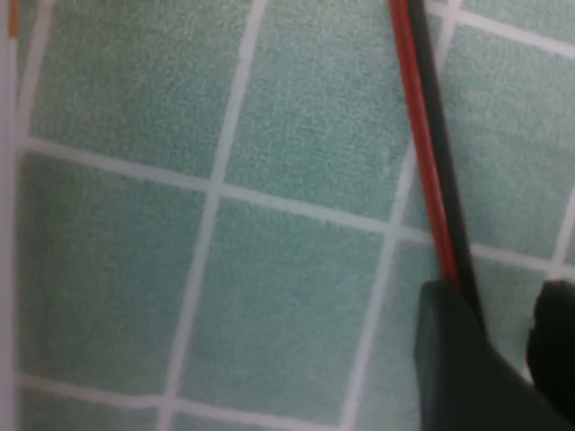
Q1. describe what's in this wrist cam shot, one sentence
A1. A blurry close-up of a green surface with pale grid lines, a thin red and black strip or pair of wires running down to dark gripper fingers at the lower right, and a whitish object along the left edge.

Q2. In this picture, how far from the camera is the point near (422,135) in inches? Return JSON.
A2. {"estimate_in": 4.7}

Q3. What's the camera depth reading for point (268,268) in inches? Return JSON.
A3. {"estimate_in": 4.7}

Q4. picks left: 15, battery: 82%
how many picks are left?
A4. 15 picks

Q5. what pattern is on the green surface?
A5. A grid of pale lines

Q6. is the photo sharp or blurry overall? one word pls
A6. Blurry

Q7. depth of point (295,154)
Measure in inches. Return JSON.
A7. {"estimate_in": 4.6}

